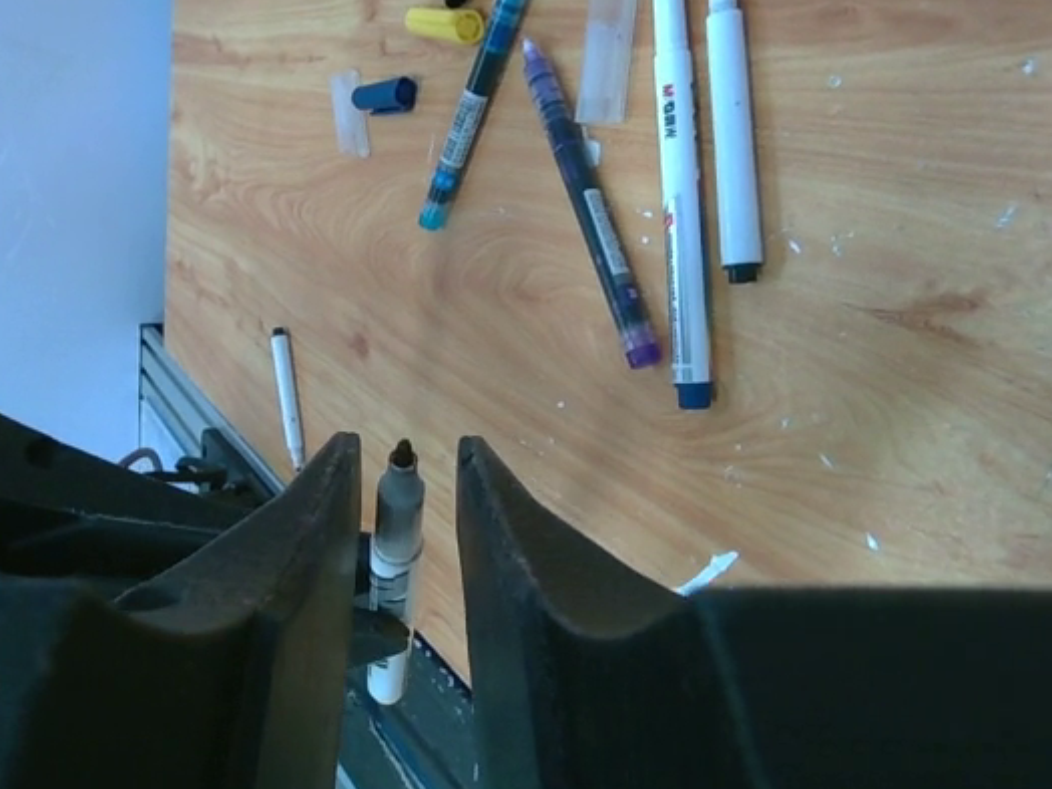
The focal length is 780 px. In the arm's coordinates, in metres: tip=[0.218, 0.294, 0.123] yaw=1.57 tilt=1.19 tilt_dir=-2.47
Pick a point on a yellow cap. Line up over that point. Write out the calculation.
Yellow cap: pixel (462, 27)
Where the gripper would land: (747, 407)
Offset right in the picture ≈ -0.114 m
Offset up in the picture ≈ 0.133 m
Picture right, in the arm's axes = (cos(yaw), sin(yaw)) = (cos(1.57), sin(1.57)) = (0.001, 1.000)
Picture up, in the arm's axes = (-sin(yaw), cos(yaw)) = (-1.000, 0.001)
Move = offset right × picture right + offset up × picture up = -0.114 × (0.001, 1.000) + 0.133 × (-1.000, 0.001) = (-0.133, -0.114) m
New position = tip + move = (0.218, 0.294) + (-0.133, -0.114) = (0.085, 0.180) m
Length of the move = √((-0.133)² + (-0.114)²) = 0.175 m
Lined up before the move (within 0.02 m)? 0.175 ≥ 0.02, so no
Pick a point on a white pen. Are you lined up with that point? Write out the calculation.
White pen: pixel (675, 103)
Where the gripper would land: (747, 407)
Offset right in the picture ≈ -0.016 m
Offset up in the picture ≈ 0.084 m
Picture right, in the arm's axes = (cos(yaw), sin(yaw)) = (cos(1.57), sin(1.57)) = (0.001, 1.000)
Picture up, in the arm's axes = (-sin(yaw), cos(yaw)) = (-1.000, 0.001)
Move = offset right × picture right + offset up × picture up = -0.016 × (0.001, 1.000) + 0.084 × (-1.000, 0.001) = (-0.084, -0.016) m
New position = tip + move = (0.218, 0.294) + (-0.084, -0.016) = (0.134, 0.278) m
Length of the move = √((-0.084)² + (-0.016)²) = 0.086 m
Lined up (within 0.02 m)? 0.086 ≥ 0.02, so no
